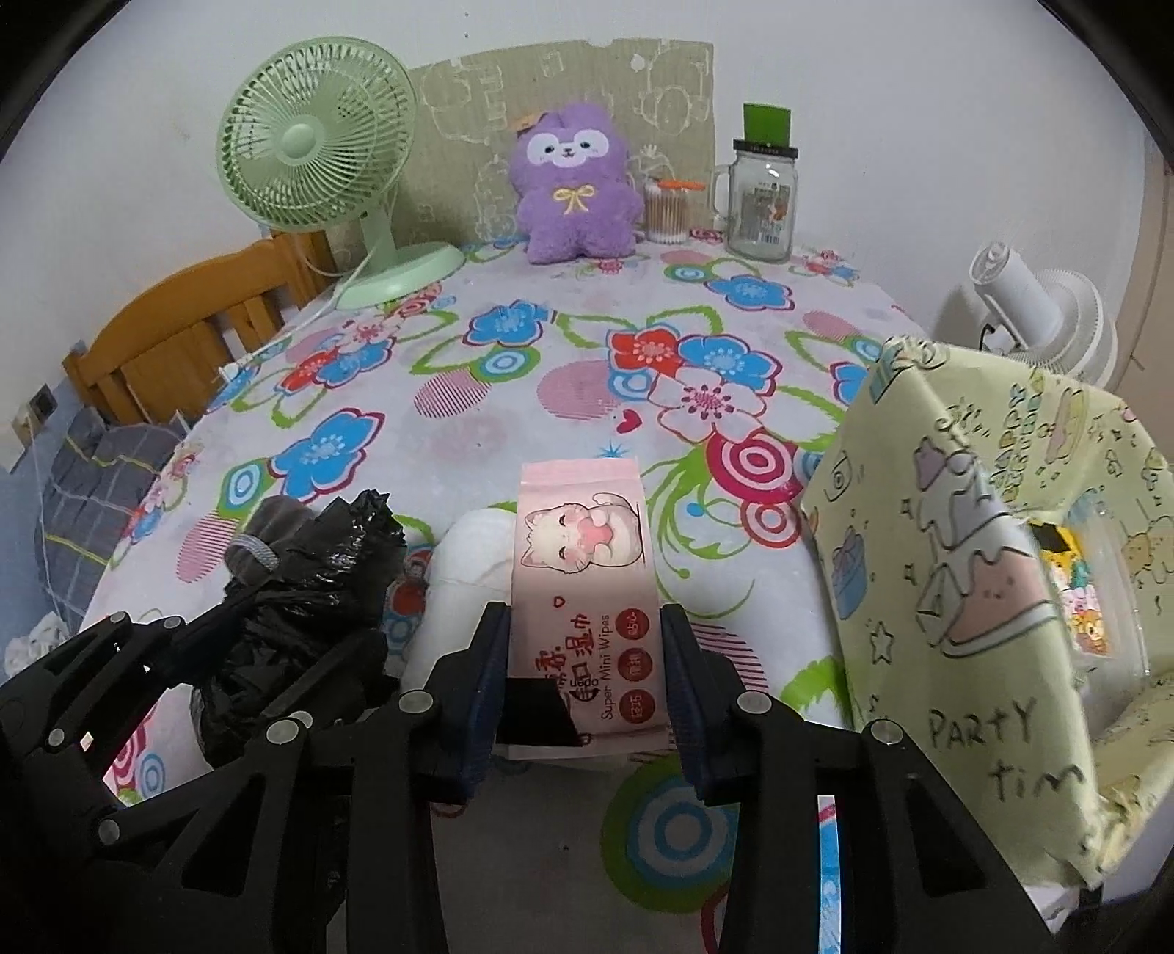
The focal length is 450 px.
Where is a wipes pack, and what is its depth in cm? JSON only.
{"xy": [580, 581], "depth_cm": 11.9}
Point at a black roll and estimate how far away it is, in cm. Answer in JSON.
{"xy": [294, 609], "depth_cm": 11.5}
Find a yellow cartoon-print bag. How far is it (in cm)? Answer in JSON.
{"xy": [954, 587], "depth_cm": 7.7}
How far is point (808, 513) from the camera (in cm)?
17.3
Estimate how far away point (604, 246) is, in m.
0.421
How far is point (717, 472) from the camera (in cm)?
21.5
